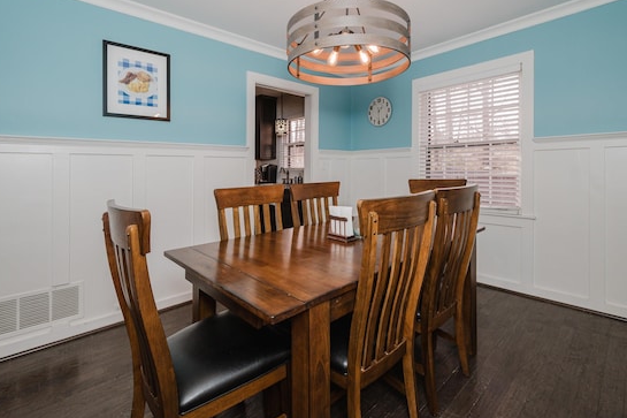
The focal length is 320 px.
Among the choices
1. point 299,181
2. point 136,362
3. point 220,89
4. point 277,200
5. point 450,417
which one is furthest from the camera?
point 299,181

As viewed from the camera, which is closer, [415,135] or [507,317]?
[507,317]

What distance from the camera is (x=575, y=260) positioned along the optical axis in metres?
2.62

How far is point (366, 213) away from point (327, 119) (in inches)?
131

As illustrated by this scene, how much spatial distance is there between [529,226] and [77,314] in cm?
379

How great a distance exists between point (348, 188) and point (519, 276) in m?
2.25

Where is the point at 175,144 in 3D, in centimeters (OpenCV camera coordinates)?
(-122, -58, 292)

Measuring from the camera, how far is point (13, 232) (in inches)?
90.6

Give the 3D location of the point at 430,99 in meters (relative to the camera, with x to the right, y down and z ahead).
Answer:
(1.34, -1.25, 3.55)

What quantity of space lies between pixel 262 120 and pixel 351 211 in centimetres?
486

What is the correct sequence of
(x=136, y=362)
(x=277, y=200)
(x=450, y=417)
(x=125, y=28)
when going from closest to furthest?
(x=136, y=362) < (x=450, y=417) < (x=277, y=200) < (x=125, y=28)

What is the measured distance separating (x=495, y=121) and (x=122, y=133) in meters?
3.37

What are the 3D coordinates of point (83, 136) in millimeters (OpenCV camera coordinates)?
(-1721, -551, 2511)

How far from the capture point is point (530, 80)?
2.76 meters

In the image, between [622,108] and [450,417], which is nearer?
[450,417]

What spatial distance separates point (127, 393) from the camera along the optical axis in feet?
6.00

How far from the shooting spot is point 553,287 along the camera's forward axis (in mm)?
2755

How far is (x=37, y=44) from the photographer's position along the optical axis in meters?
2.29

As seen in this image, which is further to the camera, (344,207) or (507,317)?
(507,317)

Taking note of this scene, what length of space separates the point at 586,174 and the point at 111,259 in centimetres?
328

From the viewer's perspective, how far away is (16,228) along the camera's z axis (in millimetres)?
2311

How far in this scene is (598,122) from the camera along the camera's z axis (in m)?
2.44

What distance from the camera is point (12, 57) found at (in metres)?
2.22
